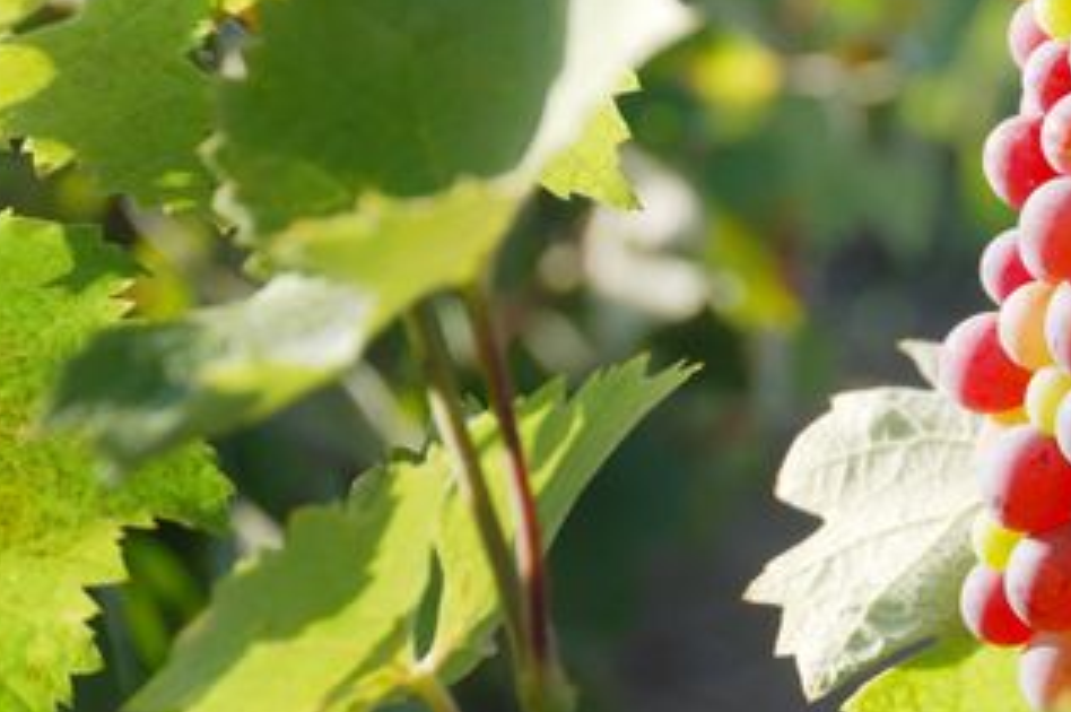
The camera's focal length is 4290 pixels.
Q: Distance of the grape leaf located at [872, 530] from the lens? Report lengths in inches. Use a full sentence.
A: The estimated depth of the grape leaf located at [872, 530] from the camera is 26.6 in.
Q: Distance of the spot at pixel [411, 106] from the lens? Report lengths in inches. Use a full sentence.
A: The estimated depth of the spot at pixel [411, 106] from the camera is 22.3 in.
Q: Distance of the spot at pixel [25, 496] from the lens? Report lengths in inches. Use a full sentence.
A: The estimated depth of the spot at pixel [25, 496] from the camera is 26.5 in.
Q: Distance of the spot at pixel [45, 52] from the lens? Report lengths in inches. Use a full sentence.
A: The estimated depth of the spot at pixel [45, 52] from the camera is 25.3 in.
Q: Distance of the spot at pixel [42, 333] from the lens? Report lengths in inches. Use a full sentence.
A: The estimated depth of the spot at pixel [42, 333] from the camera is 26.8 in.
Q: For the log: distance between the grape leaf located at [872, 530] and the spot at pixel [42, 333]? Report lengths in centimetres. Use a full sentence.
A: The distance of the grape leaf located at [872, 530] from the spot at pixel [42, 333] is about 13.5 cm.
